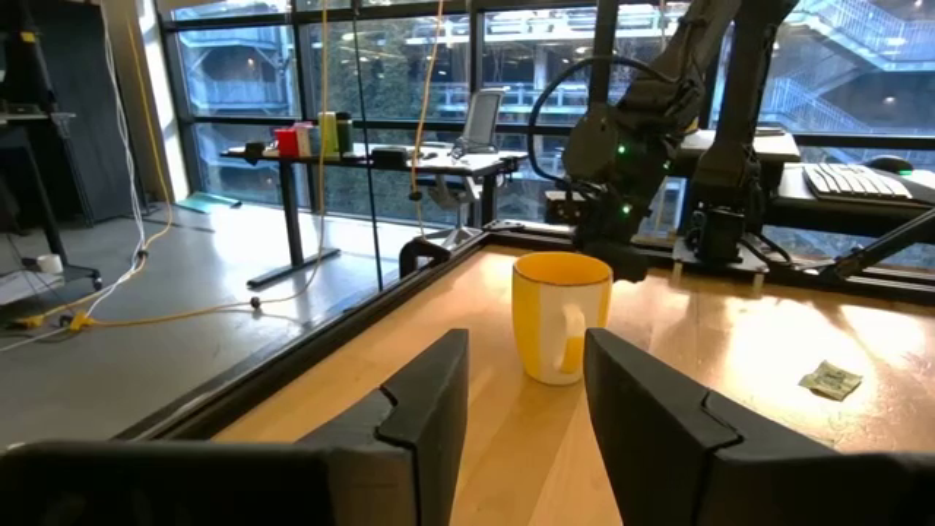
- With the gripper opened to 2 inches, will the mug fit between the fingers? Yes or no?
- No.
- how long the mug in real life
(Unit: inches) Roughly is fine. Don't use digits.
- Five inches.
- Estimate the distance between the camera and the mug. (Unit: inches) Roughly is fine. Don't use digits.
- Sixteen inches.
